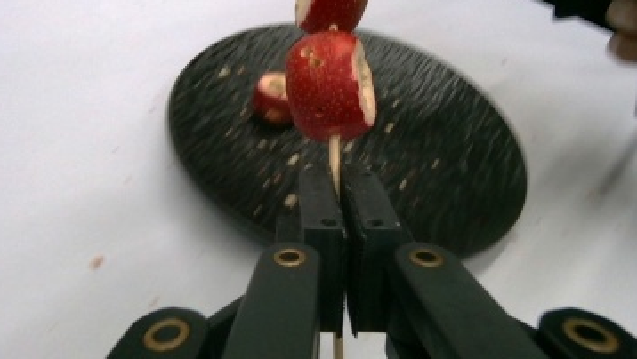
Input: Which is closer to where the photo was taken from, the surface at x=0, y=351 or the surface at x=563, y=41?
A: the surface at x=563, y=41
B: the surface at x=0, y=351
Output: B
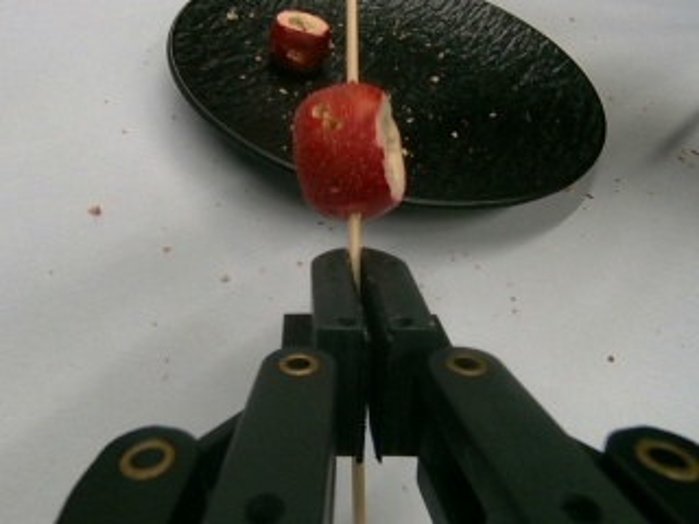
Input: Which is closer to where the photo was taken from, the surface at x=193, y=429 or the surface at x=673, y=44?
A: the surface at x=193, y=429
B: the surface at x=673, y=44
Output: A
